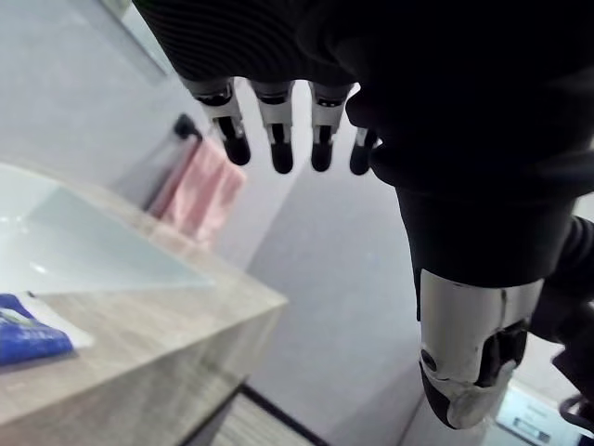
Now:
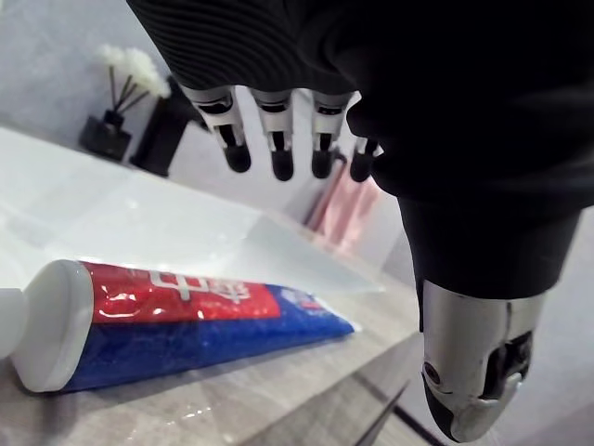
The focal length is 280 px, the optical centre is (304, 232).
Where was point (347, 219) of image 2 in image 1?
[205, 206]
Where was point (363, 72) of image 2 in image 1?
on the gripper
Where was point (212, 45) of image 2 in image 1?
on the gripper
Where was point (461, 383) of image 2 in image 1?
on the gripper
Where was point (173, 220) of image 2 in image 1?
out of view
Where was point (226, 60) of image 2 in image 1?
on the gripper
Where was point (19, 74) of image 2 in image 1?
out of view
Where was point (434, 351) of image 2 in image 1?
on the gripper
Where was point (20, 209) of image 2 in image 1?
out of view
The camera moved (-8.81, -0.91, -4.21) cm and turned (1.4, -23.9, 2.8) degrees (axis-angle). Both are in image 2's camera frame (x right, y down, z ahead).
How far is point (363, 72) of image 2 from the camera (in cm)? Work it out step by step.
In image 1: it moves with the camera, so can't triangulate
Estimated depth ≈ 5.3 cm
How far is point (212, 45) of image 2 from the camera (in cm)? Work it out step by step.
In image 1: it moves with the camera, so can't triangulate
Estimated depth ≈ 7.2 cm
